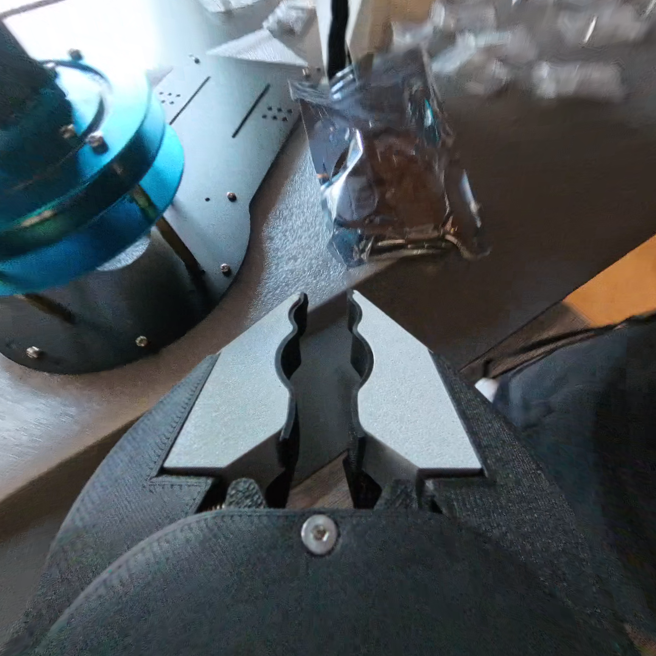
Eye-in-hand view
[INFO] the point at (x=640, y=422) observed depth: 19 centimetres
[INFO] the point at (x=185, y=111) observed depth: 23 centimetres
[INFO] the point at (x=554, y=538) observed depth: 5 centimetres
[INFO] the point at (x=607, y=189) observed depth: 19 centimetres
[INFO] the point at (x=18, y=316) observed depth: 16 centimetres
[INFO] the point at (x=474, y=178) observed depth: 20 centimetres
